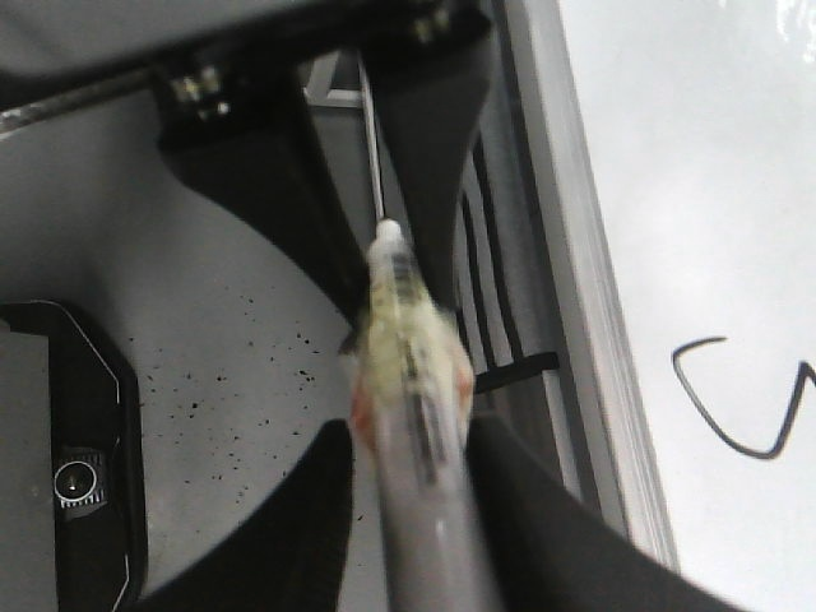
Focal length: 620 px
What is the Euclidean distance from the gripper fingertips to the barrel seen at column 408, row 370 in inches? 0.7 inches.
